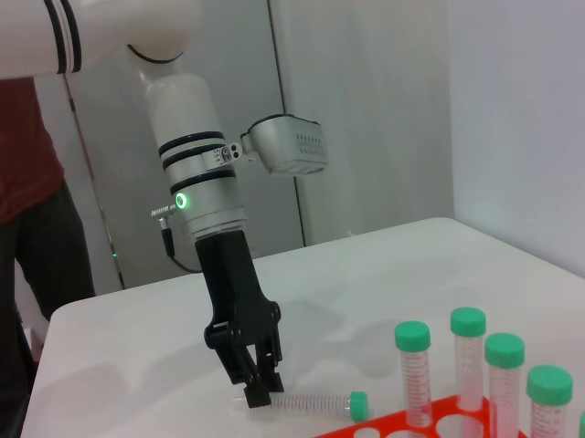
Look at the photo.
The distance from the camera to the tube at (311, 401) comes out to 49 centimetres.
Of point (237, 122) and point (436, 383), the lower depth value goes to point (436, 383).
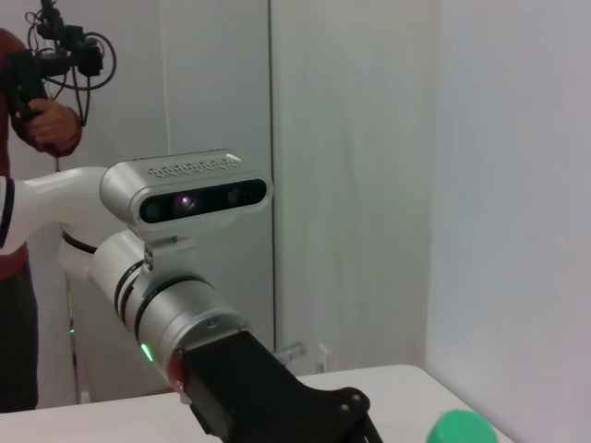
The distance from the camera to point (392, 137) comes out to 131 centimetres.
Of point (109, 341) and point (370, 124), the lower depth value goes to point (370, 124).
